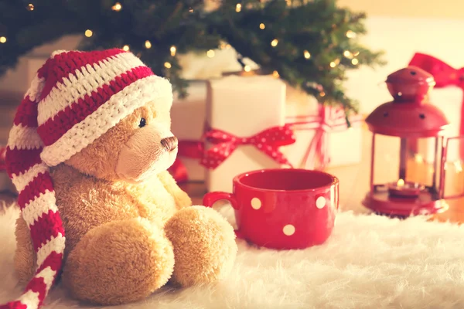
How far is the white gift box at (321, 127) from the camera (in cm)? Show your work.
Opposite edges: (298, 89), (298, 167)
Real size ≈ 16.2 cm
Apparent size = 167 - 89 = 78 px
Focal length ≈ 530 px
Depth = focal length · real size / apparent size = 530 · 16.2 / 78 = 110.1 cm
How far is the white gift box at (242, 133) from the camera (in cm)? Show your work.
Opposite edges: (230, 75), (230, 191)
Real size ≈ 20.5 cm
Apparent size = 191 - 75 = 116 px
Depth = focal length · real size / apparent size = 530 · 20.5 / 116 = 93.7 cm
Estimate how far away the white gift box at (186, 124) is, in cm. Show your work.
Opposite edges: (190, 81), (188, 180)
Real size ≈ 19.7 cm
Apparent size = √((190 - 188)² + (180 - 81)²) = 99 px
Depth = focal length · real size / apparent size = 530 · 19.7 / 99 = 105.5 cm
